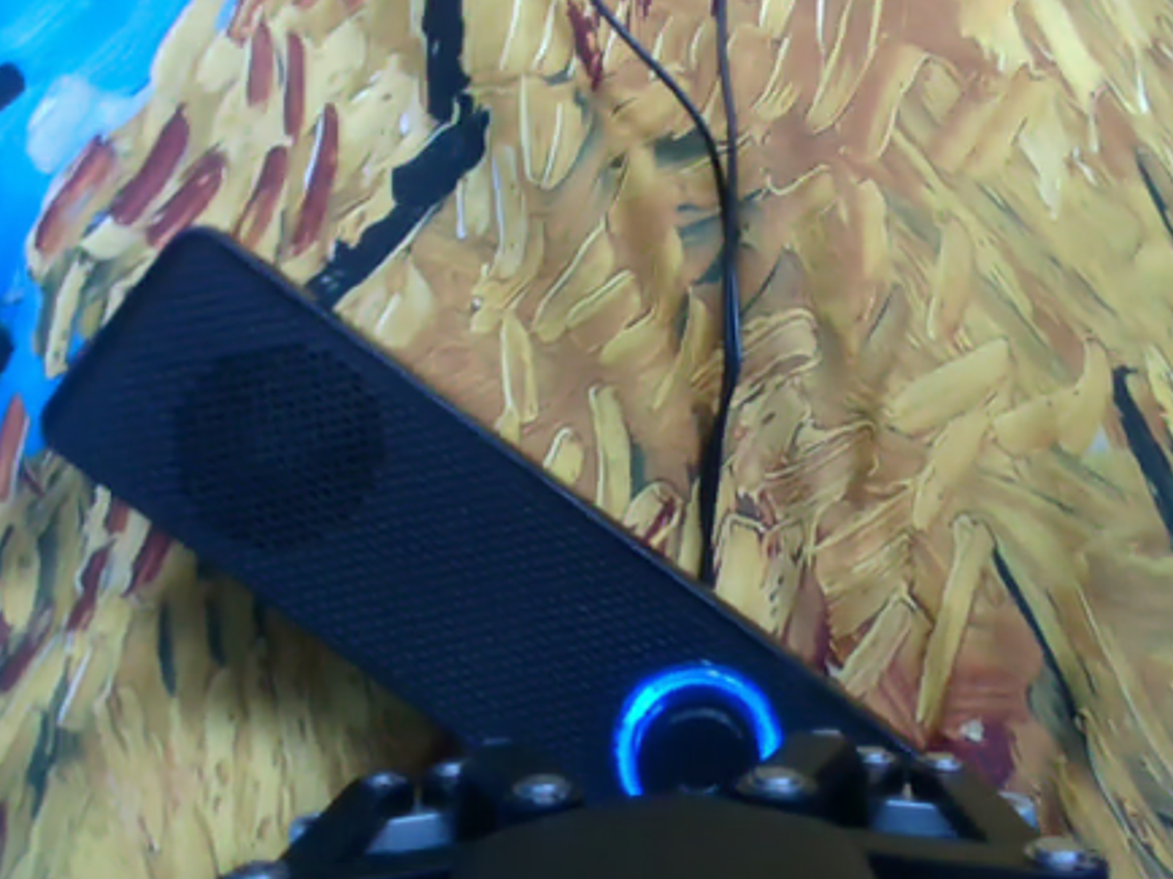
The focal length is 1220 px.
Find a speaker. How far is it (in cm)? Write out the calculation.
Position in the image: (250, 425)
Edge pixels: (390, 689), (546, 477)
Size in the image = sqrt((546 - 390)**2 + (689 - 477)**2) = 263 px
True size ~ 5.7 cm
Distance = focal length * true size / size in the image = 1220 * 5.7 / 263 = 26.4 cm
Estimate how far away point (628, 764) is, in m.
0.269
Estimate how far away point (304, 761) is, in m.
0.313
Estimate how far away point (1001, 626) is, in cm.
33.9
